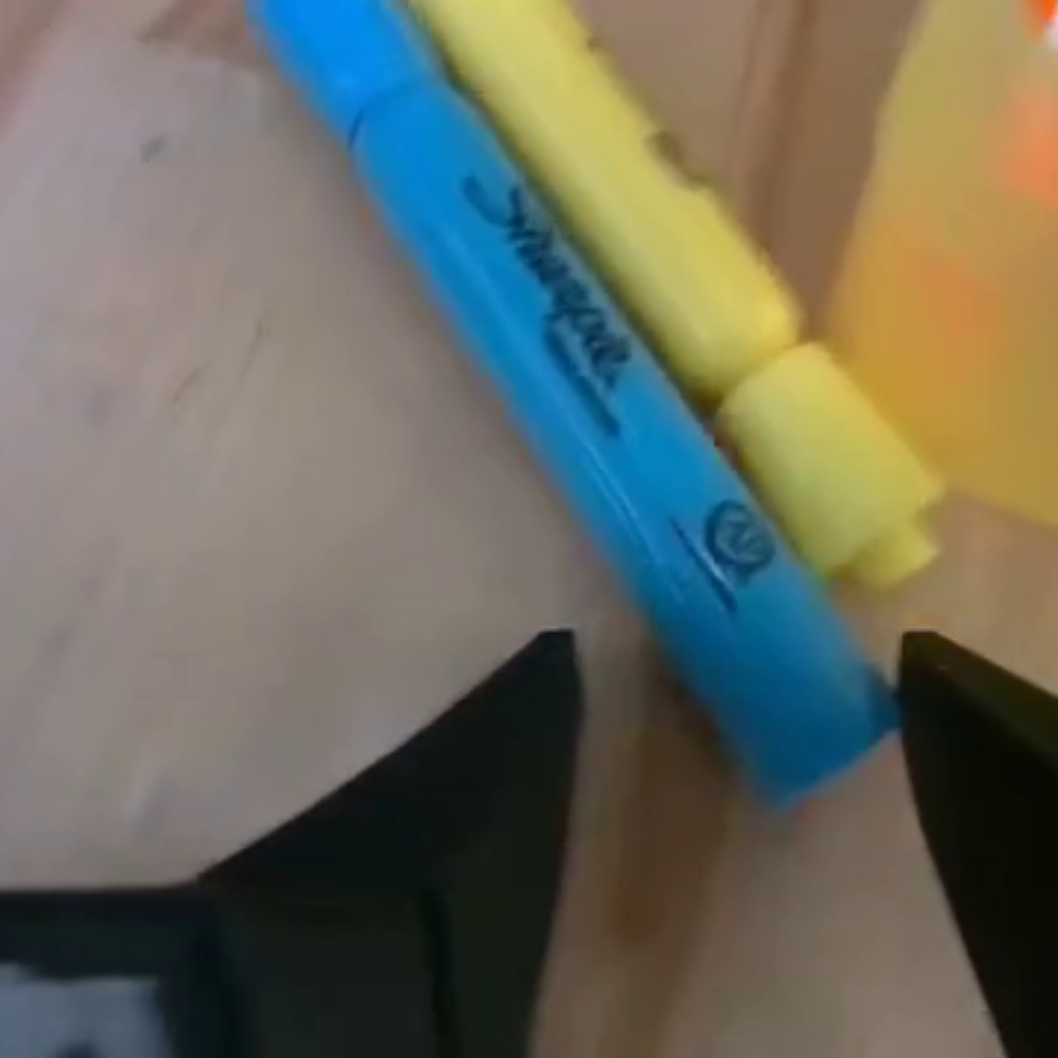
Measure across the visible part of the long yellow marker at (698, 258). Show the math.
True span ≈ 1.6 cm
Opposite edges: (633, 310), (740, 227)
Span in the image = √((740 − 633)² + (310 − 227)²) = 135 px
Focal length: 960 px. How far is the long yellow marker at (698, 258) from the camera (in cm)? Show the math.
Depth = focal length × true span / span in the image = 960 × 1.6 / 135 = 11.4 cm
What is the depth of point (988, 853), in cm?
8.4
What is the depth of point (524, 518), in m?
0.117
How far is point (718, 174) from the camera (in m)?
0.135
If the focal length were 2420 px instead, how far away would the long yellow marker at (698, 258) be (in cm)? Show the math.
Depth = focal length × true span / span in the image = 2420 × 1.6 / 135 = 28.7 cm
